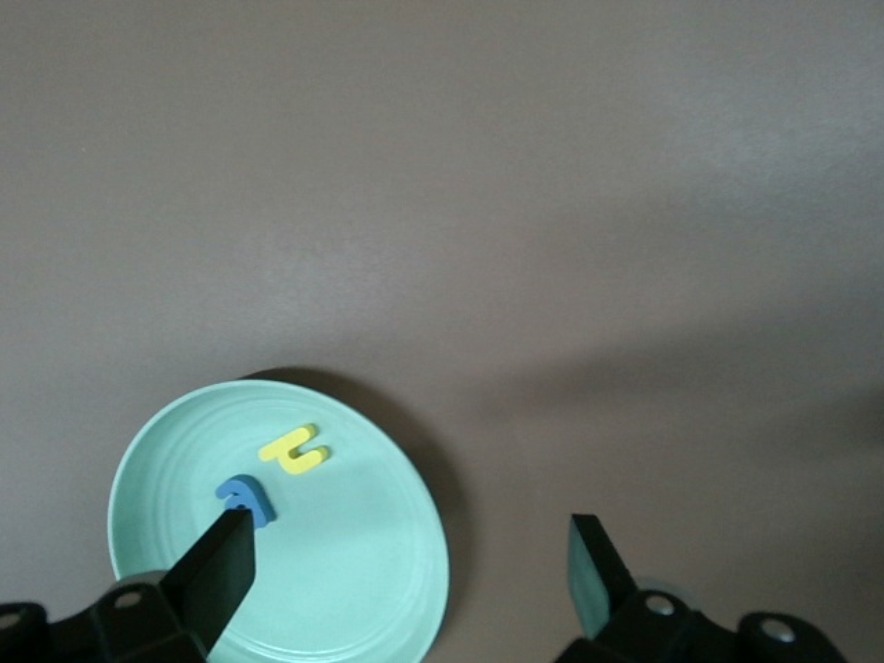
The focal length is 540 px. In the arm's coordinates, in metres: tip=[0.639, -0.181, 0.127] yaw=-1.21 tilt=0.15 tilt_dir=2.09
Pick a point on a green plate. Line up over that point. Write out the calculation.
Green plate: at (351, 580)
Spot straight below the gripper: (462, 424)
Gap right in the image ≈ -0.066 m
Gap up in the image ≈ -0.094 m
Image right, in the arm's axes = (cos(yaw), sin(yaw)) = (cos(-1.21), sin(-1.21)) = (0.353, -0.936)
Image up, in the arm's axes = (-sin(yaw), cos(yaw)) = (0.936, 0.353)
Move = gap right × image right + gap up × image up = -0.066 × (0.353, -0.936) + (-0.094) × (0.936, 0.353) = (-0.111, 0.029) m
Goal = tip + move = (0.639, -0.181) + (-0.111, 0.029) = (0.528, -0.152) m
Distance to move = √((-0.111)² + 0.029²) = 0.115 m
Lined up before moving (within 0.02 m)? 0.115 ≥ 0.02, so no
